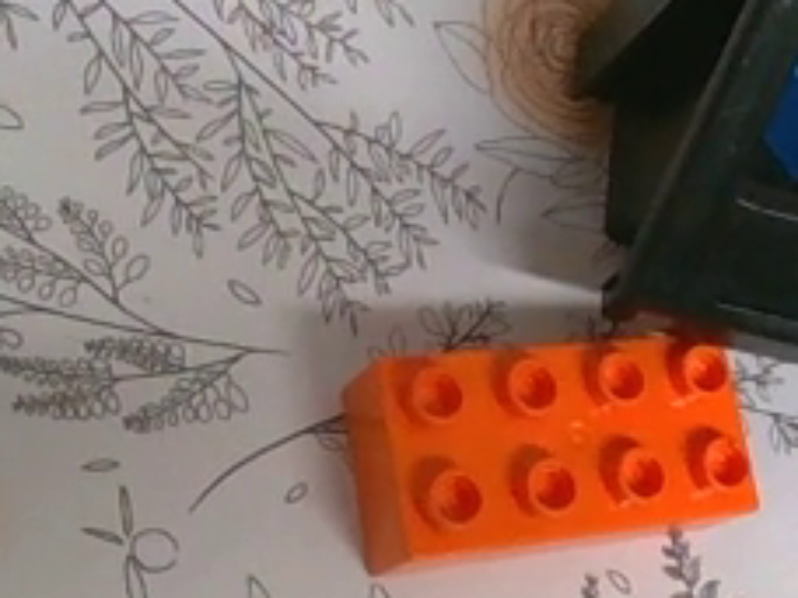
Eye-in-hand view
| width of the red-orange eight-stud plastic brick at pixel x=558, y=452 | 3 centimeters |
